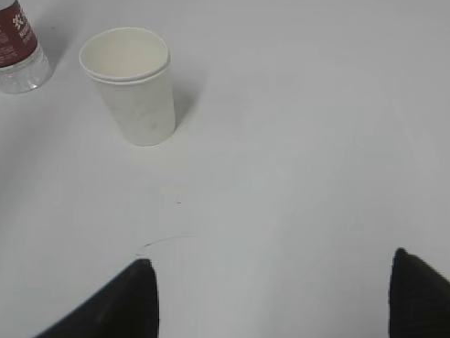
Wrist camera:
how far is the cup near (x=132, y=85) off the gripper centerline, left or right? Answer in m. Something like 0.109 meters to the left.
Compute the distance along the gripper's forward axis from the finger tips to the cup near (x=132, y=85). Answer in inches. Approx. 10.6 inches.
